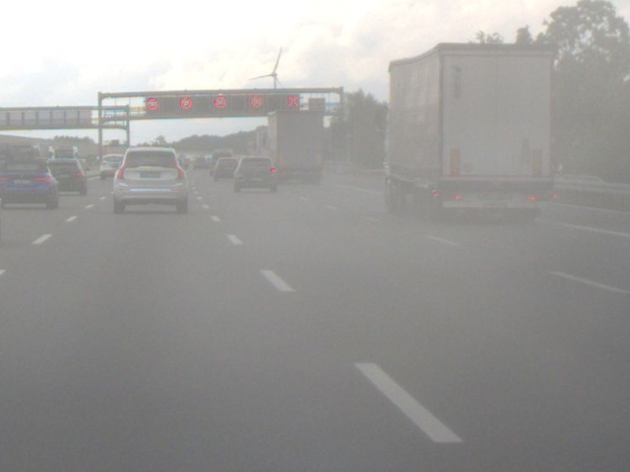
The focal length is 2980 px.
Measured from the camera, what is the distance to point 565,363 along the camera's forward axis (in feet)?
72.7

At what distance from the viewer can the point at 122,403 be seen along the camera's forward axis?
60.0 ft

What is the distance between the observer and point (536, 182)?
65.2 meters

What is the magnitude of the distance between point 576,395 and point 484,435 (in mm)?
2889

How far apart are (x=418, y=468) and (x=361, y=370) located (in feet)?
21.0

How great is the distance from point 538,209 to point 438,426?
48244mm

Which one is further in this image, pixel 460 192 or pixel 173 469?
pixel 460 192

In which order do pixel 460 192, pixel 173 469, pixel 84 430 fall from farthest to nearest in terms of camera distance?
pixel 460 192 → pixel 84 430 → pixel 173 469

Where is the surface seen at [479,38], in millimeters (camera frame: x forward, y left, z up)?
(65236, -3578, 4287)

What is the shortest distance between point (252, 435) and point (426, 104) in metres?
49.2

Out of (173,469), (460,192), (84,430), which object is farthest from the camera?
(460,192)

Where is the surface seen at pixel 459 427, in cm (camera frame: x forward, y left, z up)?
(1711, -82, -108)

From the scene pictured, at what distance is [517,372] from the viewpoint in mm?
21253

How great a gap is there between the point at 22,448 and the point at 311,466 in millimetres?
1706

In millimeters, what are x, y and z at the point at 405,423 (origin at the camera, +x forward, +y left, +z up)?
(17302, -522, -1078)

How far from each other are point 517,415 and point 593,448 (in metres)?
1.96

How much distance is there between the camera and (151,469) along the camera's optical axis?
14538 mm

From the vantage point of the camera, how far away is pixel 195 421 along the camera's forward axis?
55.8 ft

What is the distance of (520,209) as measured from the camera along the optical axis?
65216mm

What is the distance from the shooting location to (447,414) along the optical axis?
17.9 m

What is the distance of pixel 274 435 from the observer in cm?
1631
